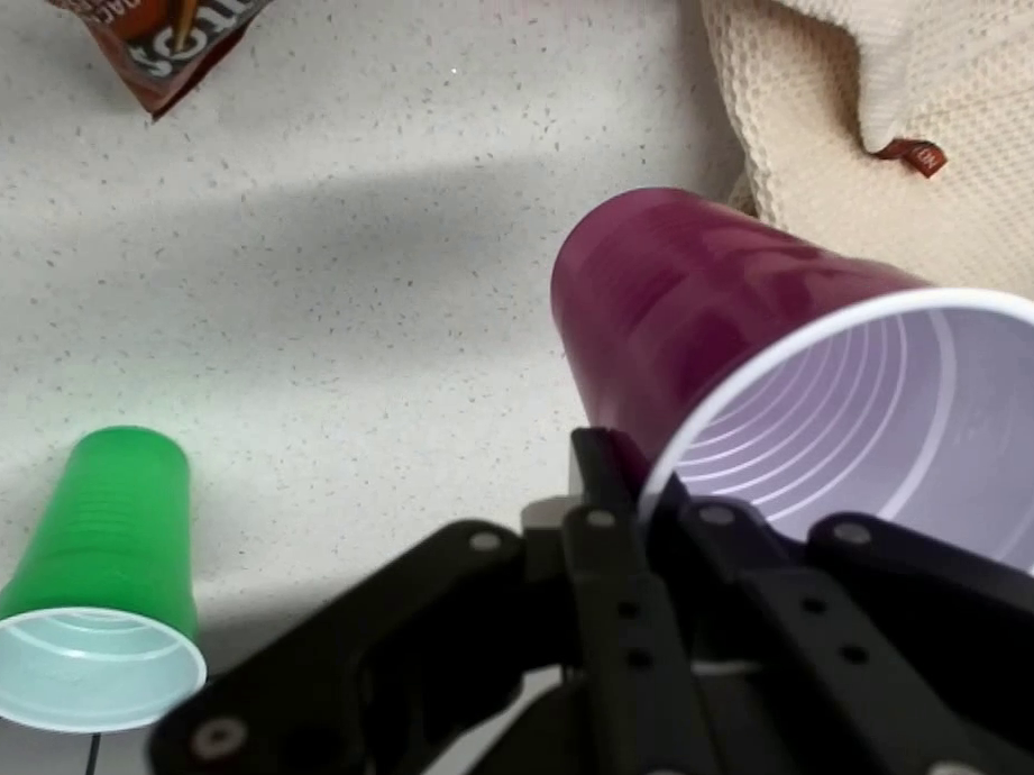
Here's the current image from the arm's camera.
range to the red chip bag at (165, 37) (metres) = 0.234
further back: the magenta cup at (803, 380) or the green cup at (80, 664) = green cup
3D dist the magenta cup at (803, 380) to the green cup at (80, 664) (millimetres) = 311
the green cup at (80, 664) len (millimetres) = 125
